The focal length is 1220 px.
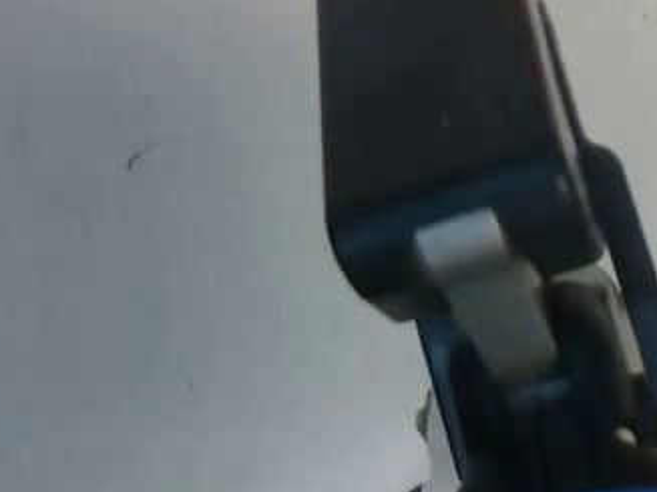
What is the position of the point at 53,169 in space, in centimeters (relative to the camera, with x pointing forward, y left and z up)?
(48.9, 10.8, 3.0)

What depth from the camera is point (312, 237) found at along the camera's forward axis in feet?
1.682

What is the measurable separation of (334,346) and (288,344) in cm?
2.1

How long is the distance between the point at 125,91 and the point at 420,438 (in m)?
0.227

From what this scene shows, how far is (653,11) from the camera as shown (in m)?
0.452

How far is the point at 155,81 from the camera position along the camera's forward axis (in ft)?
1.530

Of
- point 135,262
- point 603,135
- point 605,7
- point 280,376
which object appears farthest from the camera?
point 280,376

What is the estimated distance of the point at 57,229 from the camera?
20.00 inches

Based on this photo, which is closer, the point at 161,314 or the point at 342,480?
the point at 161,314

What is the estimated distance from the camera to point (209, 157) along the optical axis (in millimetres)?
488

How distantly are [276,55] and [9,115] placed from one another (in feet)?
0.343

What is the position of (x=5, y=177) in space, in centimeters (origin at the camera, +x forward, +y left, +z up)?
(49.2, 12.7, 2.7)

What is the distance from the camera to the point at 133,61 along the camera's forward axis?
46.1 centimetres

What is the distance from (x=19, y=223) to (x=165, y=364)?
9.5 centimetres

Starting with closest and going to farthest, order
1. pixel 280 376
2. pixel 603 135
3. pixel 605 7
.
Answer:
pixel 605 7 < pixel 603 135 < pixel 280 376

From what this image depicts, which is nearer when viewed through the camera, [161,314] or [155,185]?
[155,185]

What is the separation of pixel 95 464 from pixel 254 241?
0.157 metres

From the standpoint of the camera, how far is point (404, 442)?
586 mm

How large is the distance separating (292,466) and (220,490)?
0.041m

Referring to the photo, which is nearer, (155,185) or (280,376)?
(155,185)

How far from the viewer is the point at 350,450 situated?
588mm

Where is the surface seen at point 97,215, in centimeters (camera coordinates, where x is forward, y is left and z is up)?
(50.4, 9.4, 1.2)

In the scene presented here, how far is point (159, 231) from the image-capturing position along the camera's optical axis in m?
0.509
